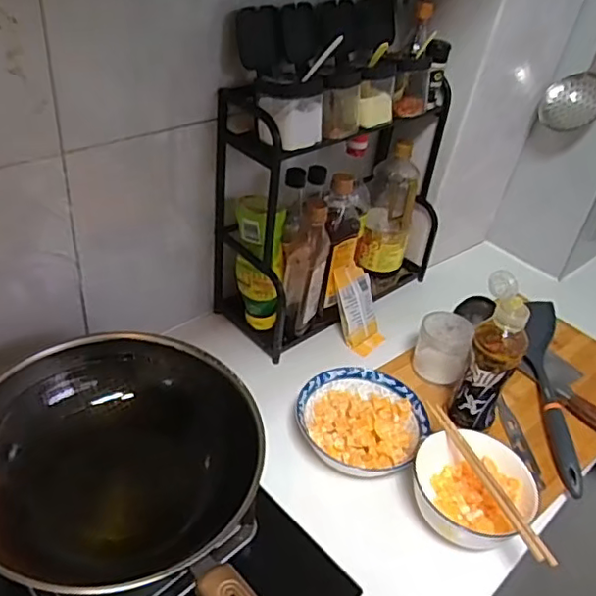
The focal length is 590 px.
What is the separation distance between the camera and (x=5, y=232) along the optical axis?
2.256 feet

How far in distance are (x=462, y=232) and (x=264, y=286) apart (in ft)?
1.777

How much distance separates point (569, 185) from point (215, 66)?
2.313ft

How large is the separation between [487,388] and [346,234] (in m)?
0.317

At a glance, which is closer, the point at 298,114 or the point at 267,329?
the point at 298,114

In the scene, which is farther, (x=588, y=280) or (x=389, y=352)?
(x=588, y=280)

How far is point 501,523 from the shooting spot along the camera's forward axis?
2.348ft

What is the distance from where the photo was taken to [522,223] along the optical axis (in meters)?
1.222

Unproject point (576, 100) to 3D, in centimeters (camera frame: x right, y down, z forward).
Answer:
(48.1, -34.1, 101.8)

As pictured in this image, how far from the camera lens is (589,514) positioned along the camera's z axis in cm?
105.9

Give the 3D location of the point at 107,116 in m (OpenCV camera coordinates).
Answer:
(-0.225, -0.215, 0.698)

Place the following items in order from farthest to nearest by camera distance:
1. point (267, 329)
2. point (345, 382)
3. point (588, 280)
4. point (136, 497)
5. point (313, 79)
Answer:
point (588, 280) → point (267, 329) → point (345, 382) → point (313, 79) → point (136, 497)

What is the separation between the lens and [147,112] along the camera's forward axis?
0.736 metres

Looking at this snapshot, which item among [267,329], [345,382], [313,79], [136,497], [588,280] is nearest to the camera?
[136,497]

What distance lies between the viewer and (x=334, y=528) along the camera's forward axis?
29.13 inches

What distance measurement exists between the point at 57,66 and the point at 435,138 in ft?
2.061

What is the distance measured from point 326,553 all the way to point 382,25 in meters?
0.760

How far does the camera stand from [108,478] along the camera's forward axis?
2.168ft

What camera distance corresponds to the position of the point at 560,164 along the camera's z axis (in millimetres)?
1090

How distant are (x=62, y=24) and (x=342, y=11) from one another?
0.418 m

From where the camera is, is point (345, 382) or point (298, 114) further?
point (345, 382)

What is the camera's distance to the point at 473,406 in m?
0.809

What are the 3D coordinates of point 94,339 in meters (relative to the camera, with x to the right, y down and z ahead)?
(-0.246, 0.050, 0.713)
